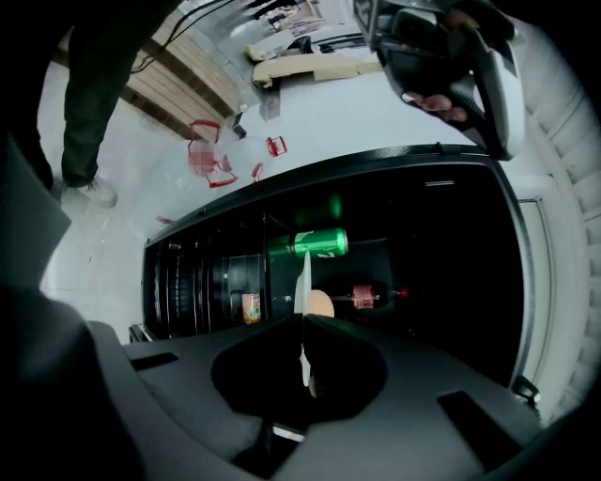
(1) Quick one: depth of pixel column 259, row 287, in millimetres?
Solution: 505mm
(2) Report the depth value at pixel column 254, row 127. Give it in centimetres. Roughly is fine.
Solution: 113cm
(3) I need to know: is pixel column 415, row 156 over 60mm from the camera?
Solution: yes
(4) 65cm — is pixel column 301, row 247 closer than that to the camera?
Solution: yes
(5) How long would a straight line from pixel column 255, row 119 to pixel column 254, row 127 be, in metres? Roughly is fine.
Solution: 0.08m
